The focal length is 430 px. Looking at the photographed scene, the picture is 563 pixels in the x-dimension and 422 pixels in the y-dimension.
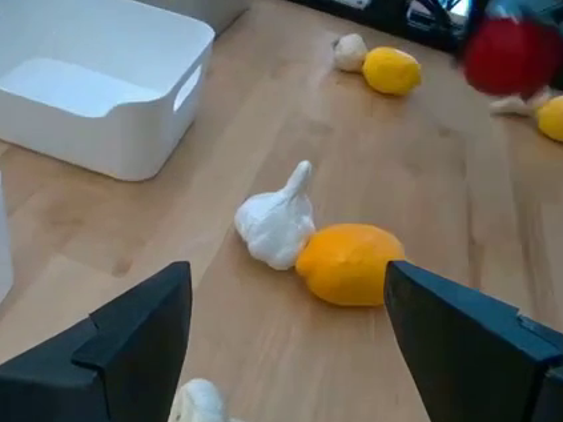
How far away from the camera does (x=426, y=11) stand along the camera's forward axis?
0.657 meters

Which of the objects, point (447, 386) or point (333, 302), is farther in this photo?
point (333, 302)

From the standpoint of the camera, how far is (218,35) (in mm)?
529

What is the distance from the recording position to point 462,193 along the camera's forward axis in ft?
1.369

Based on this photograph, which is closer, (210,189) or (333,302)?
(333,302)

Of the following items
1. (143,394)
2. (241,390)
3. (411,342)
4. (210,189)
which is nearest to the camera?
(143,394)

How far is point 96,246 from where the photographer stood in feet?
0.933

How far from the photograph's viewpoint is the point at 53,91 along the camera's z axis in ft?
1.251

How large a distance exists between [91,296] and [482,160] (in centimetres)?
40.1

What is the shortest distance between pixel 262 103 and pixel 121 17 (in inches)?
6.12

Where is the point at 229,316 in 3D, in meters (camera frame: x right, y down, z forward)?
(-0.033, 0.067, 0.273)

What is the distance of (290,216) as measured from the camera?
291 millimetres

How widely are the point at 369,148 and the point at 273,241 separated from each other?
190 millimetres

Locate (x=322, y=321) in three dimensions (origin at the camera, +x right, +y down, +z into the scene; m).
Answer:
(0.027, 0.073, 0.288)

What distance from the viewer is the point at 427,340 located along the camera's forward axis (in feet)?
0.293

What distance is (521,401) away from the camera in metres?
0.064

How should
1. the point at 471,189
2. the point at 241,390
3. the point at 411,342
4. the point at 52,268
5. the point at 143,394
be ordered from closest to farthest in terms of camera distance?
the point at 143,394, the point at 411,342, the point at 241,390, the point at 52,268, the point at 471,189

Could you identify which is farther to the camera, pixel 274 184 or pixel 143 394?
pixel 274 184

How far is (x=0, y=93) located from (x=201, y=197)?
16.1 centimetres

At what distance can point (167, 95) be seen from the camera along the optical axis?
0.287 meters

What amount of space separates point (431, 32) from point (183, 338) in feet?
2.136

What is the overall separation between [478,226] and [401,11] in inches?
14.99

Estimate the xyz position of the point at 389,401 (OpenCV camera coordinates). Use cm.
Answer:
(6.4, 11.4, 26.2)
